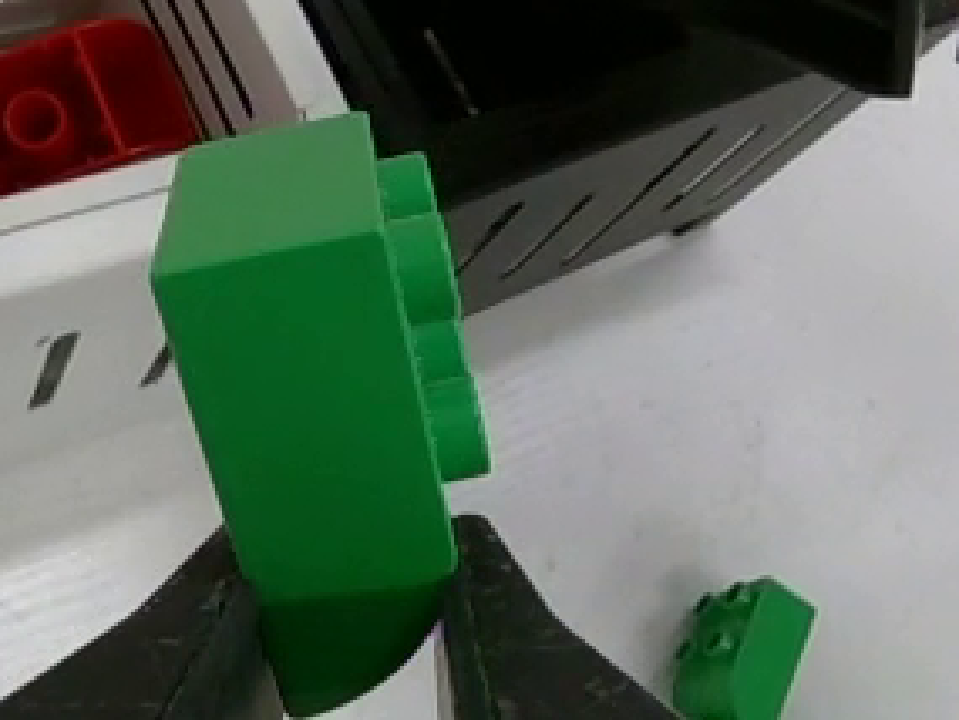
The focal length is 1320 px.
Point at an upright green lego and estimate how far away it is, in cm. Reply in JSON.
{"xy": [307, 395], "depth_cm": 11.1}
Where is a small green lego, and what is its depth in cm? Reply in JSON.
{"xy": [745, 664], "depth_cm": 37.4}
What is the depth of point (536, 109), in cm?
28.0
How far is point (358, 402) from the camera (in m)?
0.111
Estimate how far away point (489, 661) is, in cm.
9.8
